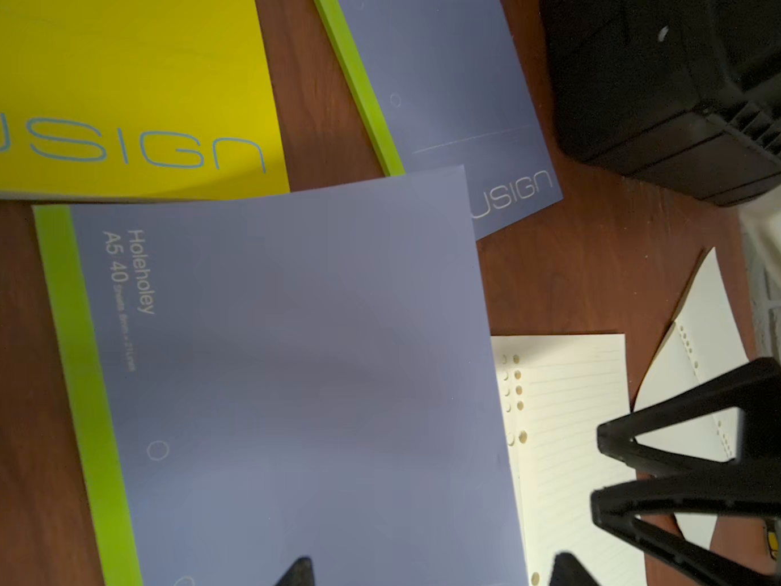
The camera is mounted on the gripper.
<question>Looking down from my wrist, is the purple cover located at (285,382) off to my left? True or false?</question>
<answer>true</answer>
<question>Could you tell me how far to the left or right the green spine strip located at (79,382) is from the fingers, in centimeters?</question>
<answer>Around 12.3 cm to the left.</answer>
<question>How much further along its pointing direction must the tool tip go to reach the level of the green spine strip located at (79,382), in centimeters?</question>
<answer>That'd be 4.9 cm.</answer>
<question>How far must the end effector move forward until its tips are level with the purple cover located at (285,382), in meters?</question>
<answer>0.081 m more.</answer>
